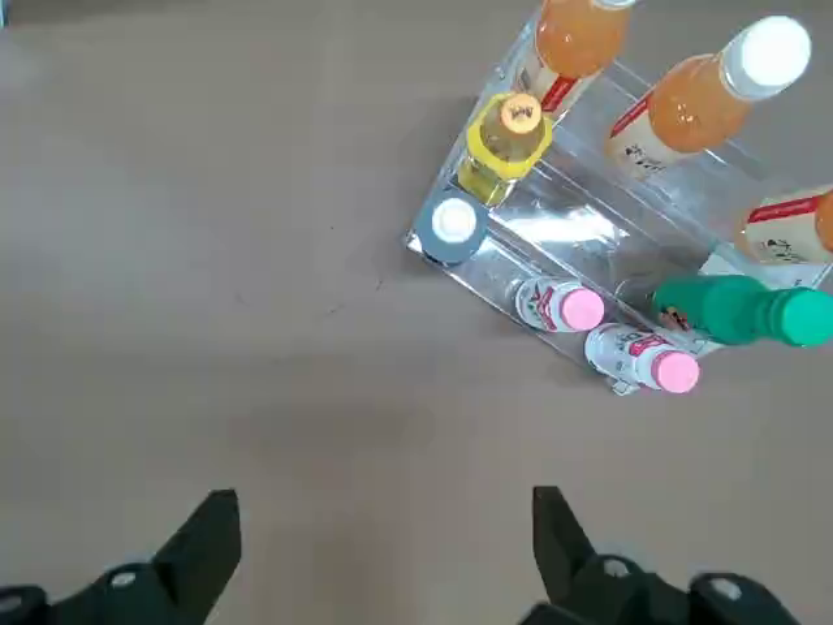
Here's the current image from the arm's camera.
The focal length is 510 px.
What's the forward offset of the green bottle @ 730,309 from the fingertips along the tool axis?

28.4cm

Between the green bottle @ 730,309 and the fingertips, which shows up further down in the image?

the fingertips

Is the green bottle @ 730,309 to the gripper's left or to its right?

right

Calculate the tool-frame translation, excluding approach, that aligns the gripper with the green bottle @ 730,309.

27.8cm to the right, 2.7cm up

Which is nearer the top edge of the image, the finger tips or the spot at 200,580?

the finger tips

